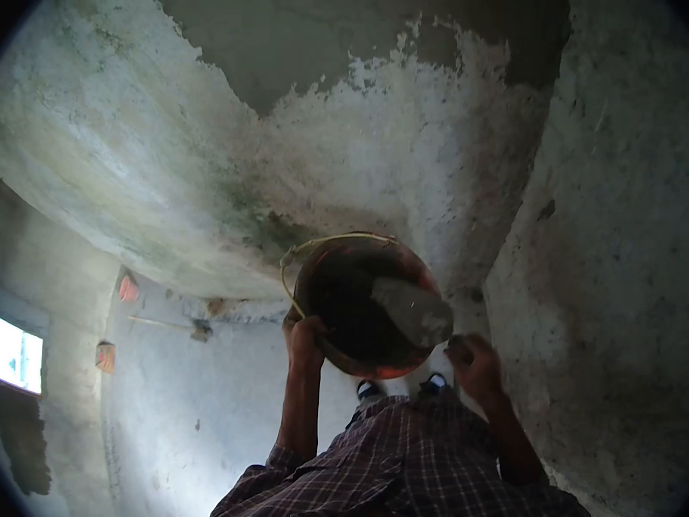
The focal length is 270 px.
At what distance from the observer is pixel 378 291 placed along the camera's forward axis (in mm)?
449

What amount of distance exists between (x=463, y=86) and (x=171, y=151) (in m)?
0.654

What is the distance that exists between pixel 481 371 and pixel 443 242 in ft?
1.829

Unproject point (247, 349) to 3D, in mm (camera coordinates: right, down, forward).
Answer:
(-642, 597, 1597)

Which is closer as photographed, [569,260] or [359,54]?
[359,54]

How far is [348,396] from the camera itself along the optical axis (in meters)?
1.273

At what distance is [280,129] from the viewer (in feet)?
1.593

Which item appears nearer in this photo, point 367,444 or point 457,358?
point 367,444

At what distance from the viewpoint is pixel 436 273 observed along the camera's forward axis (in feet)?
3.630

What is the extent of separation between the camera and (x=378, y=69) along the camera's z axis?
35.5 cm

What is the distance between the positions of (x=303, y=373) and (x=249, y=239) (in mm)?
645

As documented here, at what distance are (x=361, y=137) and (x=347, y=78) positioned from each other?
0.138 m

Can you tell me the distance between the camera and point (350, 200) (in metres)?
0.691

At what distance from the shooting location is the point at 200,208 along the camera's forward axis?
0.731m

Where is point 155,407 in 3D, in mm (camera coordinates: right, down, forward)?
(-1603, 1238, 1545)

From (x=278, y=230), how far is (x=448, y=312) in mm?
601

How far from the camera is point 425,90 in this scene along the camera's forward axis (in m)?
0.382

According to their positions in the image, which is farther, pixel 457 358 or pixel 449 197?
pixel 449 197

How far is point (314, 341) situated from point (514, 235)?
2.269 feet

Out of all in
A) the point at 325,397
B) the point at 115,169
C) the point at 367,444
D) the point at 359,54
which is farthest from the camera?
the point at 325,397

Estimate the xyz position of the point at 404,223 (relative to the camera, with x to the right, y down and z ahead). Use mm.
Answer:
(178, -104, 772)

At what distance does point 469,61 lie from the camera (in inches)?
12.16

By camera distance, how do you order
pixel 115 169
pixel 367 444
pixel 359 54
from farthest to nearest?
pixel 115 169, pixel 359 54, pixel 367 444
